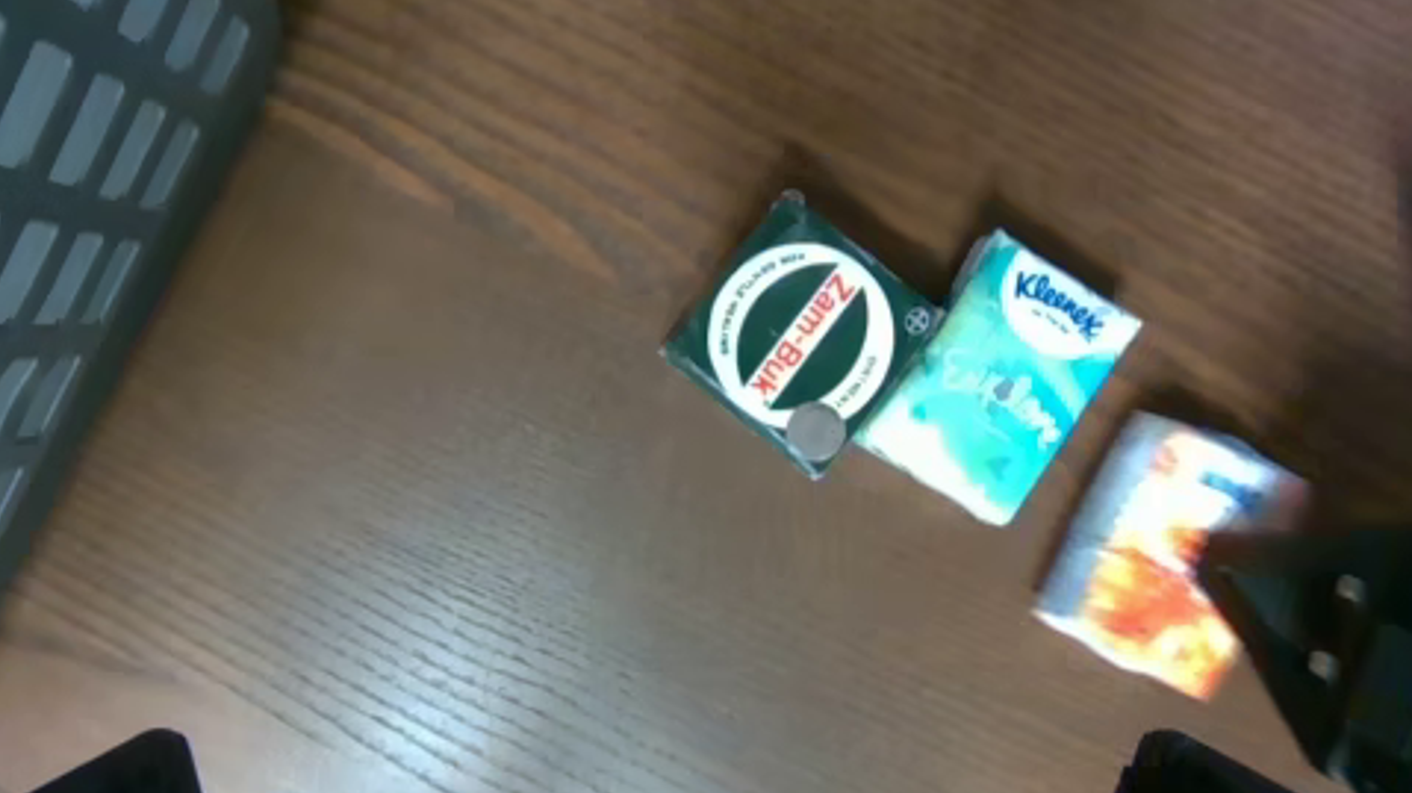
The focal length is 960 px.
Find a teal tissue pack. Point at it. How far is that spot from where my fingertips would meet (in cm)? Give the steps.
Where the fingertips would meet: pixel (639, 789), depth ≈ 9.5 cm
Teal tissue pack: pixel (974, 423), depth ≈ 28.0 cm
Ahead = object depth - fingertip depth = 28.0 - 9.5 = 18.5 cm
Right of the fingertips ≈ 9.6 cm
Down from the fingertips ≈ -4.2 cm
Straight-line distance = sqrt(ahead^2 + right^2 + down^2) = sqrt(18.5^2 + 9.6^2 + (-4.2)^2) = 21.3 cm
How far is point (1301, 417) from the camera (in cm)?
30.9
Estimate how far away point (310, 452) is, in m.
0.315
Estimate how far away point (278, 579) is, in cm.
31.8
